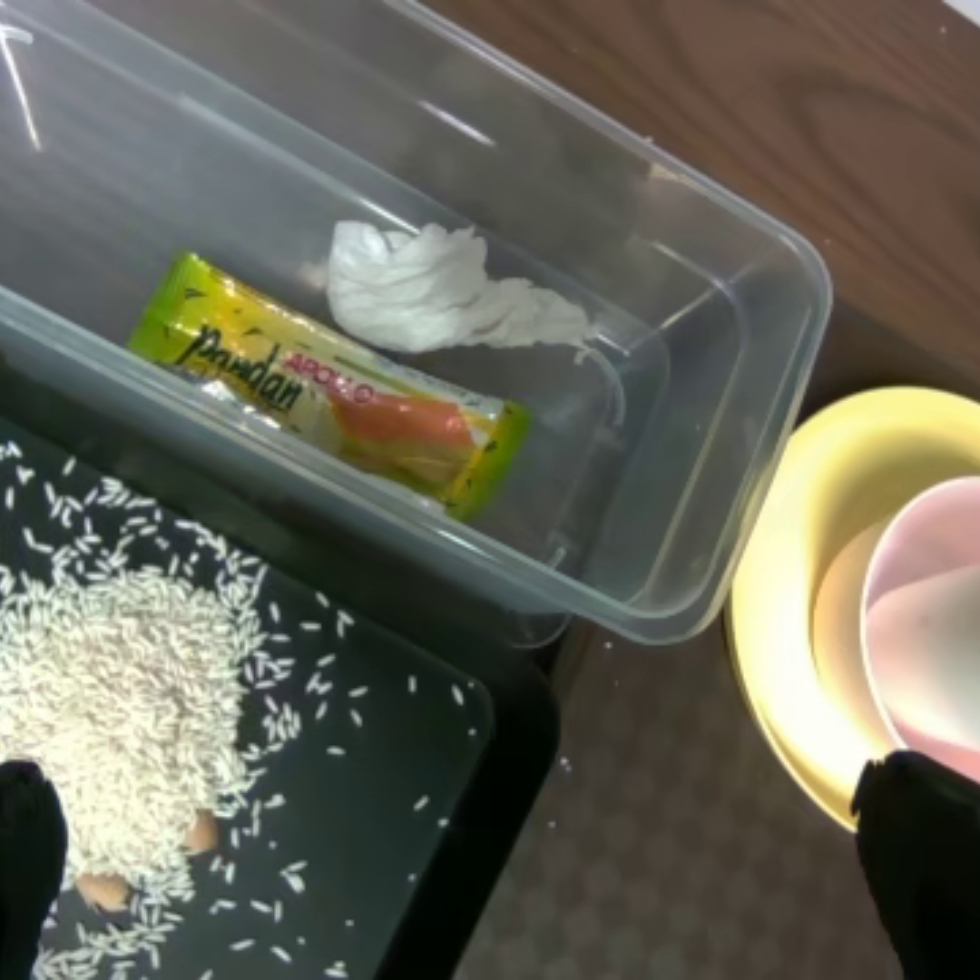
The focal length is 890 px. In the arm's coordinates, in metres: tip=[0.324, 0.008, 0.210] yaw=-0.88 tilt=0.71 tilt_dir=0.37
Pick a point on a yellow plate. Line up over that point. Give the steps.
Yellow plate: pixel (891, 439)
Going straight down, the gripper lands at: (284, 719)
Offset right in the image ~ 0.242 m
Offset up in the image ~ 0.112 m
Image right, in the arm's axes = (cos(yaw), sin(yaw)) = (cos(-0.88), sin(-0.88)) = (0.637, -0.771)
Image up, in the arm's axes = (-sin(yaw), cos(yaw)) = (0.771, 0.637)
Move = offset right * image right + offset up * image up = 0.242 * (0.637, -0.771) + 0.112 * (0.771, 0.637) = (0.241, -0.115) m
Goal = tip + move = (0.324, 0.008) + (0.241, -0.115) = (0.565, -0.107) m
Length of the move = sqrt(0.241**2 + (-0.115)**2) = 0.267 m
Already lined up (within 0.02 m)? 0.267 >= 0.02, so no
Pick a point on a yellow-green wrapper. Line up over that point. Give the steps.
Yellow-green wrapper: pixel (426, 434)
Going straight down, the gripper lands at: (284, 719)
Offset right in the image ~ 0.043 m
Offset up in the image ~ 0.097 m
Image right, in the arm's axes = (cos(yaw), sin(yaw)) = (cos(-0.88), sin(-0.88)) = (0.637, -0.771)
Image up, in the arm's axes = (-sin(yaw), cos(yaw)) = (0.771, 0.637)
Move = offset right * image right + offset up * image up = 0.043 * (0.637, -0.771) + 0.097 * (0.771, 0.637) = (0.102, 0.029) m
Goal = tip + move = (0.324, 0.008) + (0.102, 0.029) = (0.426, 0.037) m
Length of the move = sqrt(0.102**2 + 0.029**2) = 0.106 m
Already lined up (within 0.02 m)? 0.106 >= 0.02, so no
